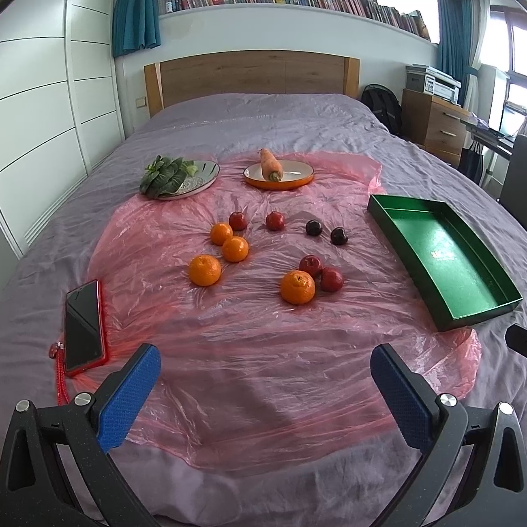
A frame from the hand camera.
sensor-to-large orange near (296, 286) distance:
12 inches.
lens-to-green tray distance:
12 inches.
